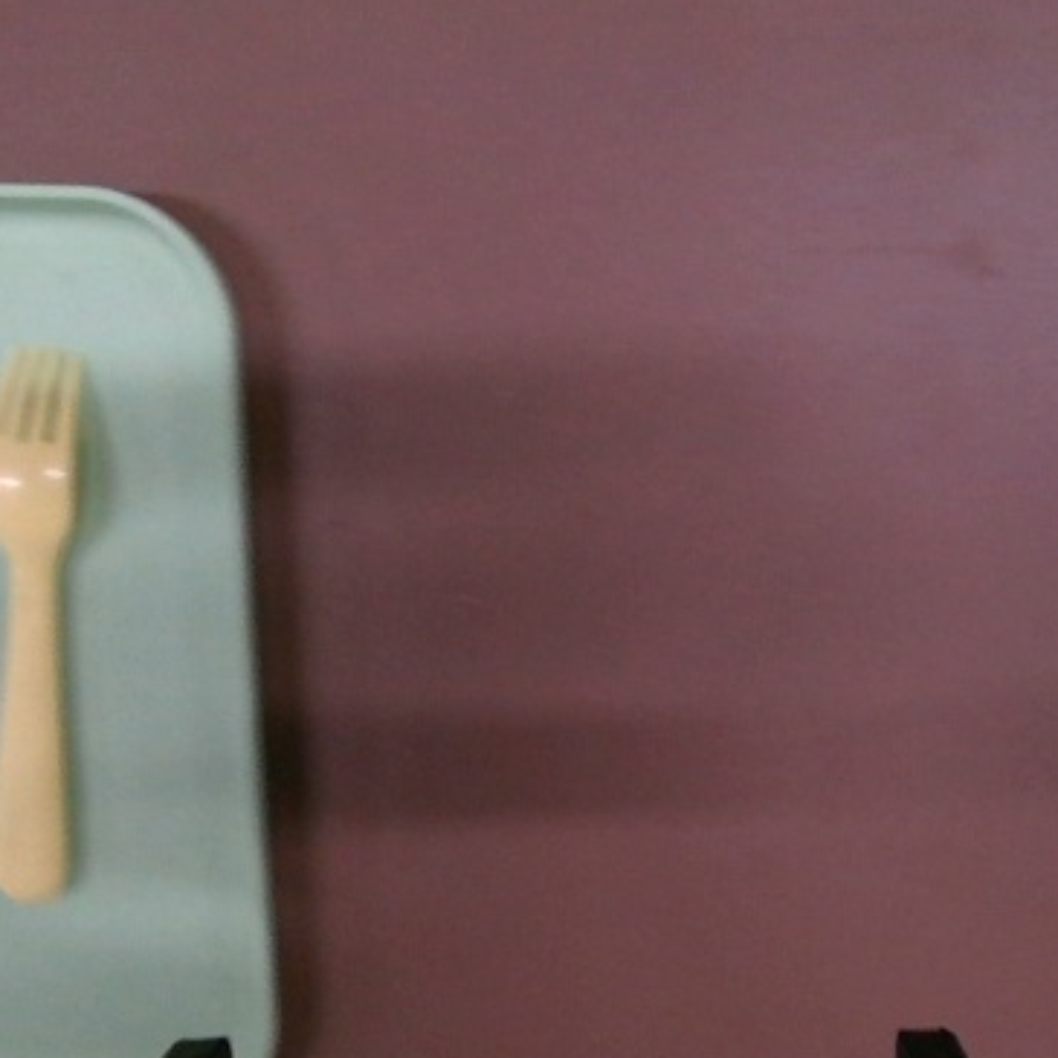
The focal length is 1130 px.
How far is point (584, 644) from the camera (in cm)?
30.1
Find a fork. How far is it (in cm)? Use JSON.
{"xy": [33, 413], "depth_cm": 28.5}
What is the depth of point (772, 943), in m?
0.320
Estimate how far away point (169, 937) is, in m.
0.326
